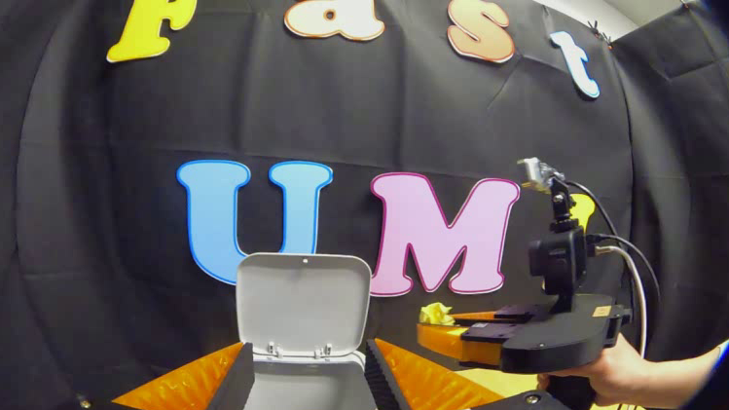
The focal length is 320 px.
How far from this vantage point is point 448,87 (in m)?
0.687

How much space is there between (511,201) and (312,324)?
551 mm

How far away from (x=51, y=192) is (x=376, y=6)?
979 millimetres

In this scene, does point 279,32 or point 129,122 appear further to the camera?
point 279,32

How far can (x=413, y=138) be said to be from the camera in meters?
0.676

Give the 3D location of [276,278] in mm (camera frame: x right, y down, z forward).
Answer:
(-122, 119, 419)

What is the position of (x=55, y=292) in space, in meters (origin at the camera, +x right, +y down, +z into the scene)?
(-0.737, 0.259, 0.450)

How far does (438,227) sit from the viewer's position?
0.686 meters

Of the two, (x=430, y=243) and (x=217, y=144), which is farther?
(x=430, y=243)

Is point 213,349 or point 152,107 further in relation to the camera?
point 213,349

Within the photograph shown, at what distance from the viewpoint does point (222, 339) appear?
2.142 ft

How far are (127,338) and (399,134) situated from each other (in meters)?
0.937

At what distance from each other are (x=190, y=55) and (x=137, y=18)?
0.810ft

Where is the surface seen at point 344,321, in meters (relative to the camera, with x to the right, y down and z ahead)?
(-0.026, 0.209, 0.459)

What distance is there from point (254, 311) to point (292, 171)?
1.119 ft

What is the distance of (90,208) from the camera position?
53.4 centimetres

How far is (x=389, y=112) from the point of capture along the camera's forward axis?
26.30 inches

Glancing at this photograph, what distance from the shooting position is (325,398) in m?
0.480

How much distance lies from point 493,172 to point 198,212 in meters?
0.685

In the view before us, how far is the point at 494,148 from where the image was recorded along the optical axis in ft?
2.305

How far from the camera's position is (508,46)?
710 mm
